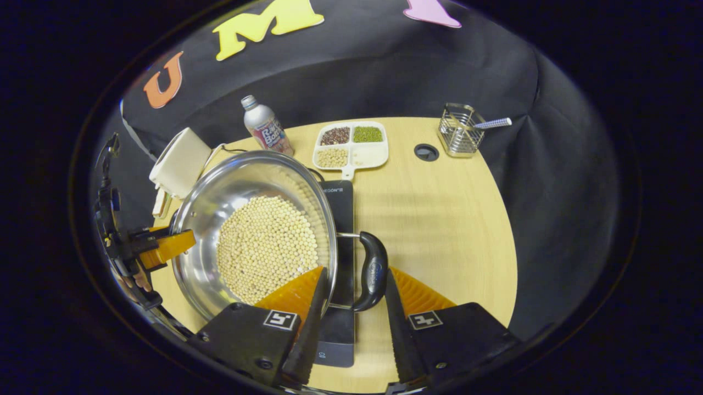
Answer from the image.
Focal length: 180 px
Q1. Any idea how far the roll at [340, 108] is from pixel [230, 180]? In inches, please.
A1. not in view

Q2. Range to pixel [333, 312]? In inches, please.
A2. 6.8

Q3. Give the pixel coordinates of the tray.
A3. [351, 145]

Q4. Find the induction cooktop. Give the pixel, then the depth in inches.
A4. [339, 219], 9.5 inches

